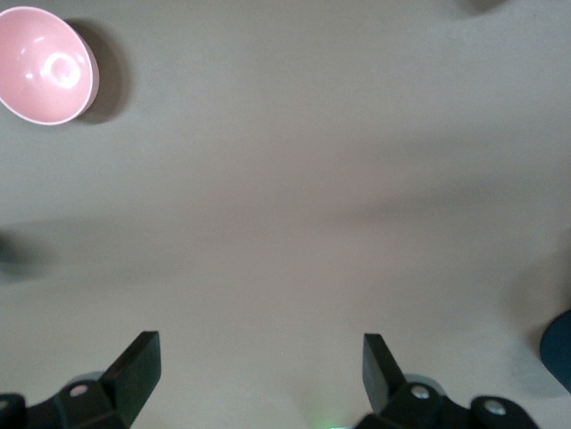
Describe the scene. A robot gripper's two black jaws reach in from the bottom over a plain, pale grey surface. A shiny pink bowl sits in the top left corner, and part of a dark blue rounded object shows at the right edge. Soft shadows fall across the surface.
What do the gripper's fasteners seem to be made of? Metal
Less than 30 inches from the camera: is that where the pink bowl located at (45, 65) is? yes
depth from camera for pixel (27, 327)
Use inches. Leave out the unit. 24.0
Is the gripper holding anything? No, its jaws are open with nothing between them.
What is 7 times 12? 84
